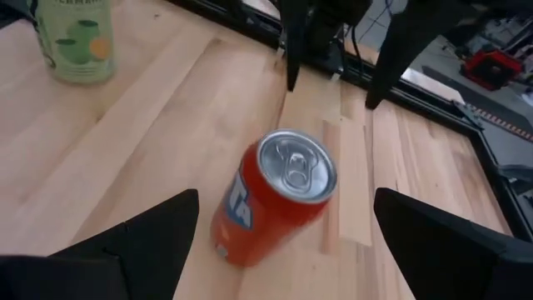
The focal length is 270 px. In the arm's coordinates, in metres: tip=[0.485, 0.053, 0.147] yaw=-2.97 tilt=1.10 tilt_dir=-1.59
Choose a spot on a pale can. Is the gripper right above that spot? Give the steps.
Pale can: at (81, 37)
Where the gripper would land: (212, 290)
Gap right in the image ≈ -0.163 m
Gap up in the image ≈ 0.185 m
Image right, in the arm's axes = (cos(yaw), sin(yaw)) = (cos(-2.97), sin(-2.97)) = (-0.985, -0.171)
Image up, in the arm's axes = (-sin(yaw), cos(yaw)) = (0.171, -0.985)
Move = gap right × image right + gap up × image up = -0.163 × (-0.985, -0.171) + 0.185 × (0.171, -0.985) = (0.192, -0.154) m
New position = tip + move = (0.485, 0.053) + (0.192, -0.154) = (0.677, -0.101) m
Distance to move = √(0.192² + (-0.154)²) = 0.246 m
Lined up (within 0.02 m)? 0.246 ≥ 0.02, so no
